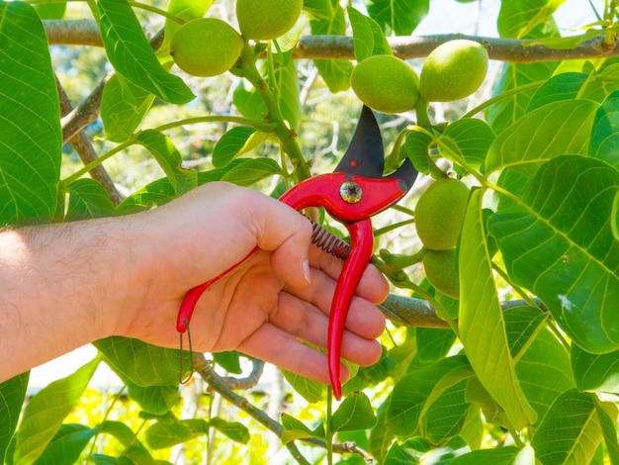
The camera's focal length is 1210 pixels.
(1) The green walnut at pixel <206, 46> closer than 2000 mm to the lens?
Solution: yes
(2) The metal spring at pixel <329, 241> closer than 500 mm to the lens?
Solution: no
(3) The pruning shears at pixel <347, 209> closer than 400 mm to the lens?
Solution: no
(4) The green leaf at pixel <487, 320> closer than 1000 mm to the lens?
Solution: yes
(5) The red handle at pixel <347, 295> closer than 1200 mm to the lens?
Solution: yes
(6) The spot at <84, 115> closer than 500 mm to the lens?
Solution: no
